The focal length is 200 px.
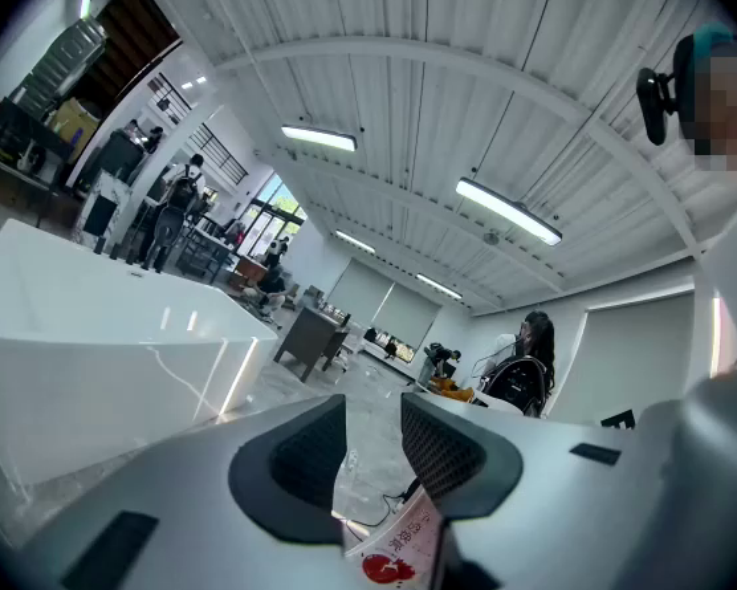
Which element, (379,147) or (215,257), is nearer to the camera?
(379,147)

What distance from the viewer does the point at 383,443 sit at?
5.489ft

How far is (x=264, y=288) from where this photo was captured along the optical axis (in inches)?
138.14

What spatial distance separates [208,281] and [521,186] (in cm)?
485.9

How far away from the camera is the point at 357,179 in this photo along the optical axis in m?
2.83

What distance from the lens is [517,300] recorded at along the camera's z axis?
3.49 m

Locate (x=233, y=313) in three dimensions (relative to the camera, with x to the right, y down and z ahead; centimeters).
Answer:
(-99.6, 13.4, 133.3)

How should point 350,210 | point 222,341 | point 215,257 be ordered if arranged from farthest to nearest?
point 350,210 → point 215,257 → point 222,341

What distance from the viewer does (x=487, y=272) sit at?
3501 mm

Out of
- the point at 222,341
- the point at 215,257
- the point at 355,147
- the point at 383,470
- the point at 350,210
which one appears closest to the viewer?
the point at 222,341

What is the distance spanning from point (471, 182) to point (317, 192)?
3637 millimetres

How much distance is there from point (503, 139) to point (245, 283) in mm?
4887

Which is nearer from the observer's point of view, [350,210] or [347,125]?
[347,125]

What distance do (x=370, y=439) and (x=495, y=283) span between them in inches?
143.04

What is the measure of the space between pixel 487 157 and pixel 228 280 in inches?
193.54

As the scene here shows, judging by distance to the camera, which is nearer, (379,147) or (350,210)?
(379,147)

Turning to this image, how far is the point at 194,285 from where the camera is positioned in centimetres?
116.2

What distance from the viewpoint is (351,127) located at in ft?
6.81

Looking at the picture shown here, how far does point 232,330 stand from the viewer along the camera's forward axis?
128.7cm

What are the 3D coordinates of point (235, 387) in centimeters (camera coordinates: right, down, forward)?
(-79.0, 54.5, 100.5)

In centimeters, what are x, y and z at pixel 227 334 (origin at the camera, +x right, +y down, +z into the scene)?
(-102.2, 28.4, 127.6)

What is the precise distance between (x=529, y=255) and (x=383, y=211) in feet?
8.40

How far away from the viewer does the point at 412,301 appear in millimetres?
4932
